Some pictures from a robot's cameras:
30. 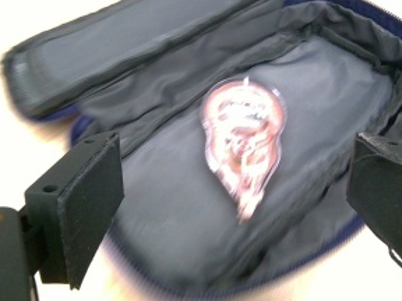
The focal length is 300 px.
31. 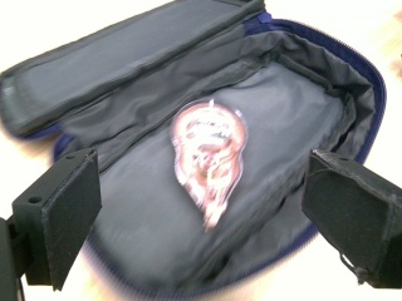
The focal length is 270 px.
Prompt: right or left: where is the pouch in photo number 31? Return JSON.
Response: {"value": "left"}

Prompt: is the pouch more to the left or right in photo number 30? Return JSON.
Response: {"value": "left"}

